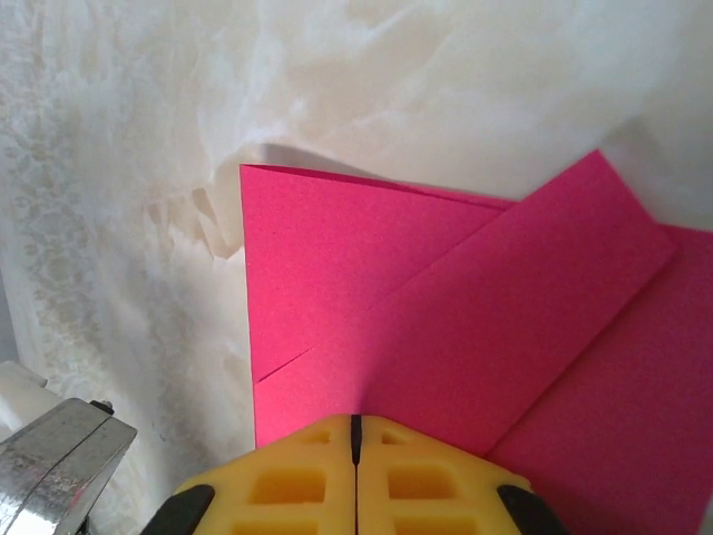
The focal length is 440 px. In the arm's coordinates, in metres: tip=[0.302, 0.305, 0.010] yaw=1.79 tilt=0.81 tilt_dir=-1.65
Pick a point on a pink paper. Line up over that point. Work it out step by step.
Pink paper: pixel (447, 353)
Spot straight below the gripper: (367, 433)
Error right in the picture ≈ 0.019 m
Error up in the picture ≈ 0.024 m
Picture right, in the arm's axes = (cos(yaw), sin(yaw)) = (cos(1.79), sin(1.79)) = (-0.217, 0.976)
Picture up, in the arm's axes = (-sin(yaw), cos(yaw)) = (-0.976, -0.217)
Move = error right × picture right + error up × picture up = 0.019 × (-0.217, 0.976) + 0.024 × (-0.976, -0.217) = (-0.028, 0.013) m
Goal = tip + move = (0.302, 0.305) + (-0.028, 0.013) = (0.274, 0.318) m
Distance to move = √((-0.028)² + 0.013²) = 0.031 m
Lined up already (within 0.02 m)? 0.031 ≥ 0.02, so no
